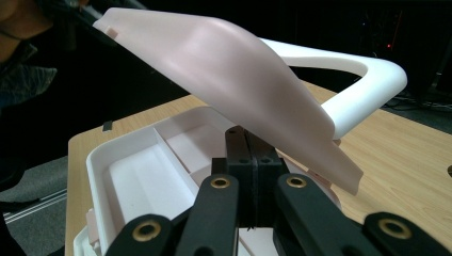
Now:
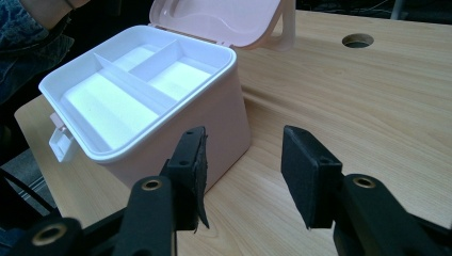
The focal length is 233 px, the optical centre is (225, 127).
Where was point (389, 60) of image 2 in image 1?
out of view
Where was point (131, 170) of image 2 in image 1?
out of view
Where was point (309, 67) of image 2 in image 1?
[400, 197]
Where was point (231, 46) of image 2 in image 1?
[323, 179]
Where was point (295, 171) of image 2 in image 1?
on the gripper
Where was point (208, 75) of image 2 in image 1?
hidden
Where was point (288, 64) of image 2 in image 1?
[370, 182]
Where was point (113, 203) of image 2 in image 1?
out of view
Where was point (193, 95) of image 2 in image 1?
out of view
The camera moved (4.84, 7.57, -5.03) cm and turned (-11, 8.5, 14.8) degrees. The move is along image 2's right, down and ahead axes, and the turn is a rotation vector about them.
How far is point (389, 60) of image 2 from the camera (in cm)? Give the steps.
Match in image 1: out of view, so can't triangulate
Depth ~ 35.6 cm
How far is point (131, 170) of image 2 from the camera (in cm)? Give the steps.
Match in image 1: out of view, so can't triangulate
Depth ~ 17.8 cm
